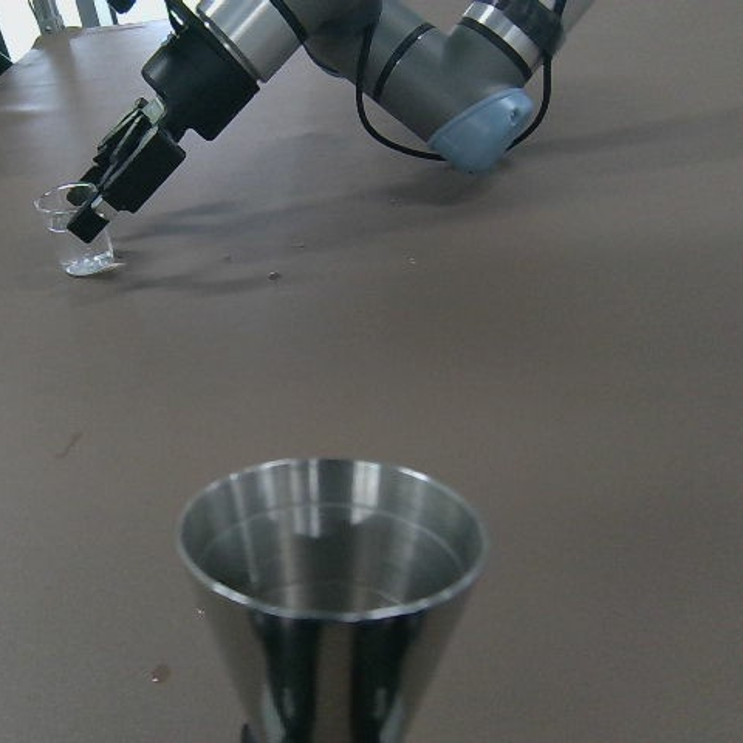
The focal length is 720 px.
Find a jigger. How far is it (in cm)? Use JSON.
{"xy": [333, 568], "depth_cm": 13.7}
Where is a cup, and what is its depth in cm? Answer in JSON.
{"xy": [82, 259], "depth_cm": 58.8}
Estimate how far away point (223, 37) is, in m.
0.510
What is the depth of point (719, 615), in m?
0.300
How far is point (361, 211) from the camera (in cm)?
60.6
